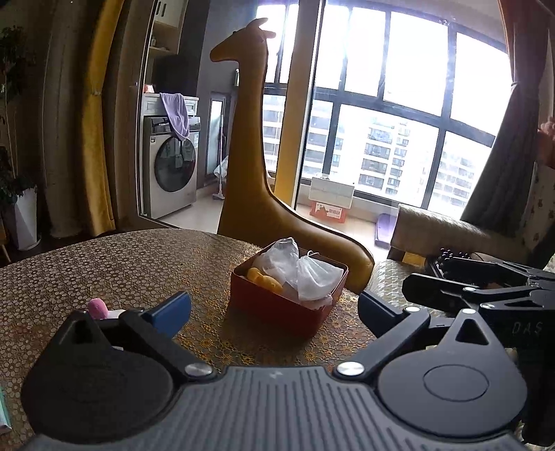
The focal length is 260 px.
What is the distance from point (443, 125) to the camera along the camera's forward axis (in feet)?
6.394

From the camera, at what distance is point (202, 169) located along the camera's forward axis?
2.401m

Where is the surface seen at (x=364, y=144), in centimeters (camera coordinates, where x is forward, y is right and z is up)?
(232.0, 86.3, 83.0)

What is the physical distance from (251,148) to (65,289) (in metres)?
0.746

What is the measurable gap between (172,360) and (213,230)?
6.321 ft

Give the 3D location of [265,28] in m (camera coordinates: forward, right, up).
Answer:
(0.833, -0.041, 0.831)

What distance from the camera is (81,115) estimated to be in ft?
3.666

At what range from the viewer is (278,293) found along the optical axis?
0.434m

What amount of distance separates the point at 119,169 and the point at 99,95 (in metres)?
0.519

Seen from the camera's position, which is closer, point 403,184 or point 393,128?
point 393,128

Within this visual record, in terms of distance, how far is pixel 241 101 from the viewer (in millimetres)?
847

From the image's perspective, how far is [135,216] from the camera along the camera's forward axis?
5.225 feet

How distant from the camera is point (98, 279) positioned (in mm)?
455

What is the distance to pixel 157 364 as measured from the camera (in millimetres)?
55

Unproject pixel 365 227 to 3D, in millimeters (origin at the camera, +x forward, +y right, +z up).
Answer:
(2315, 840, 22)

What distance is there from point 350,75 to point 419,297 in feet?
8.417

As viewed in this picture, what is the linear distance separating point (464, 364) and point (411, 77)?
267.4cm

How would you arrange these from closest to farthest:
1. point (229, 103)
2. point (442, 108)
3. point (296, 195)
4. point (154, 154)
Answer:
point (296, 195) → point (154, 154) → point (442, 108) → point (229, 103)

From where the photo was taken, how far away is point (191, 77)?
6.290 ft

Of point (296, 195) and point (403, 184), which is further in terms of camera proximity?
point (403, 184)

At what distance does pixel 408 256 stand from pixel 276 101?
2.289m

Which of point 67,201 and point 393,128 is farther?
point 393,128

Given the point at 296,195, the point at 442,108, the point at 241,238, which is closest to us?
the point at 241,238
